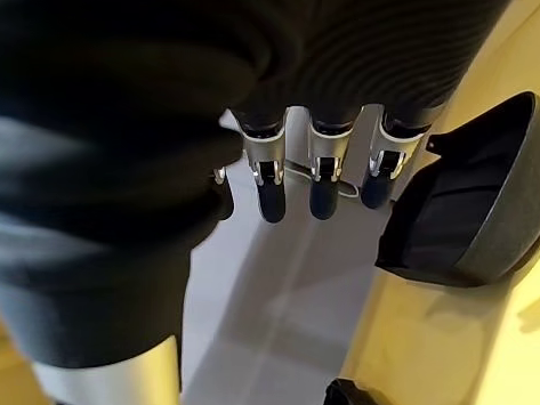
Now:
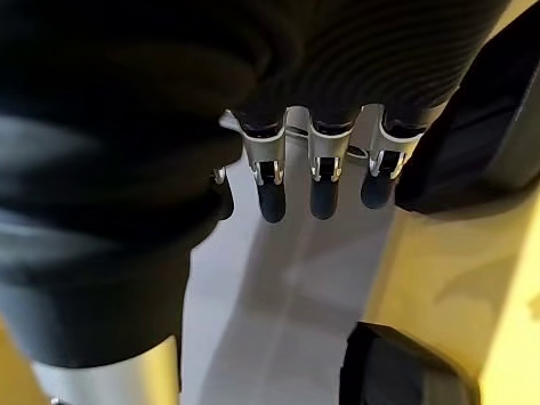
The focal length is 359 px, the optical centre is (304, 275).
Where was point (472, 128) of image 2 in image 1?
[454, 196]
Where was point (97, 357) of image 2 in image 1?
on the gripper
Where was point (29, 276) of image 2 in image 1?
on the gripper
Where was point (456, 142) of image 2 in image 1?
[438, 206]
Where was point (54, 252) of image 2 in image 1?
on the gripper
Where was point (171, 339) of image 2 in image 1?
on the gripper
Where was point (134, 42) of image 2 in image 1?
on the gripper
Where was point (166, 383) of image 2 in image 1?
on the gripper
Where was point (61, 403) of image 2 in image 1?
on the gripper
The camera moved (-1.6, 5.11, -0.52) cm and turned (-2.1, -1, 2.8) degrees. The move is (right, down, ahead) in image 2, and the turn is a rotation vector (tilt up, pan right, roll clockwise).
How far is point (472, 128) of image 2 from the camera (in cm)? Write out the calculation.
Same point in image 1: (454, 196)
Lens distortion: small
Without the rotation = (454, 196) rotated by (2.1, 1, -2.8) degrees = (458, 174)
Parallax in y = 174 - 128 = 46 px
Pixels from centre = 174 - 275 = -101 px
Depth = (focal length × move down - pixels from centre × move ahead) / parallax = (359 × 5.11 - (-101) × (-0.52)) / 46 = (1834.49 - 52.52) / 46 = 1781.97 / 46 = 38.7 cm
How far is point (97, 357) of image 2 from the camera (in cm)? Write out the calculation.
Same point in image 1: it moves with the camera, so can't triangulate
Estimated depth ≈ 6.3 cm
